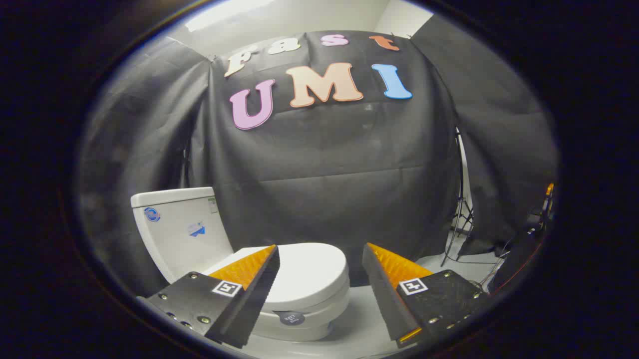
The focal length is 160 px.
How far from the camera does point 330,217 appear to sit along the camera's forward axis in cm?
63.1

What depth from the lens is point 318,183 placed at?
2.067 ft

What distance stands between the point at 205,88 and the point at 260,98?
1.549ft

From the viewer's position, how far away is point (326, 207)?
0.631 metres

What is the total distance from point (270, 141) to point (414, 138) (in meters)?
0.615

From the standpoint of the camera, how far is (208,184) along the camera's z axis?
65.9 centimetres

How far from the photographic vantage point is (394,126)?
1.984 feet

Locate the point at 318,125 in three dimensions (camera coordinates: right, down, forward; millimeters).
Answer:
(-17, -279, 620)

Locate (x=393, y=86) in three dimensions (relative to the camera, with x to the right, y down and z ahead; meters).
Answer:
(0.330, -0.540, 0.582)

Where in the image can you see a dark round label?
[291, 317]

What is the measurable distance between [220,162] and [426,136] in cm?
94.9

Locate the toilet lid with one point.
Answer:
[307,271]

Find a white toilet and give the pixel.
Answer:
(279, 294)

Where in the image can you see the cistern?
[179,227]

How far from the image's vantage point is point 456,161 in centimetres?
60.8

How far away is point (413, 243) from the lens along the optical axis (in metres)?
0.617

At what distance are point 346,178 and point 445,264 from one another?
32.65 inches

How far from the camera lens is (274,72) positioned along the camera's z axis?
2.056ft

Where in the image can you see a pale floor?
[359, 319]
